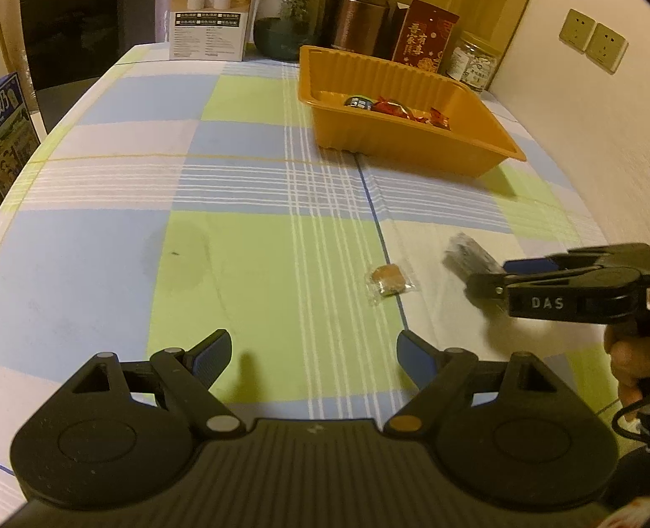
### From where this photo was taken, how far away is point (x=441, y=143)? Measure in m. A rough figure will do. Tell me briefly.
Roughly 0.30 m from the viewpoint.

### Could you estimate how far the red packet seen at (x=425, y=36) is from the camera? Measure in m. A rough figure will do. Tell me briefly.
Roughly 0.45 m from the viewpoint.

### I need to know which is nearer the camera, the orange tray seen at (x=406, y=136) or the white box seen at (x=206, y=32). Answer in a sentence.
It's the orange tray.

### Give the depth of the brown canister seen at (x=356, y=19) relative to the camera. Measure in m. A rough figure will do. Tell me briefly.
Roughly 0.42 m from the viewpoint.

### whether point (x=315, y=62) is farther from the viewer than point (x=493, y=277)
Yes.

